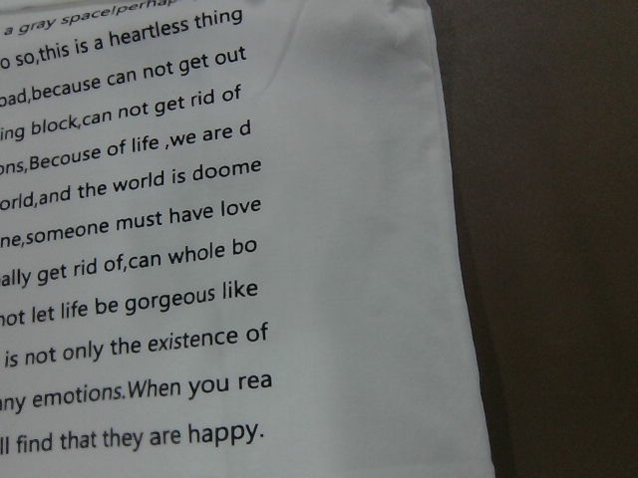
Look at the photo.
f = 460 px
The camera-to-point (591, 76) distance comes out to 23.3 centimetres.
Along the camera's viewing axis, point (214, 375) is 22.8 centimetres out.
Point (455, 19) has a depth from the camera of 25.0 centimetres.
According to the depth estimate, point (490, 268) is 22.2 centimetres from the camera.
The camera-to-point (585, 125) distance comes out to 22.8 centimetres.
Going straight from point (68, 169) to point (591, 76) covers 28.7 centimetres.
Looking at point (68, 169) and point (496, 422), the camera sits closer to point (496, 422).
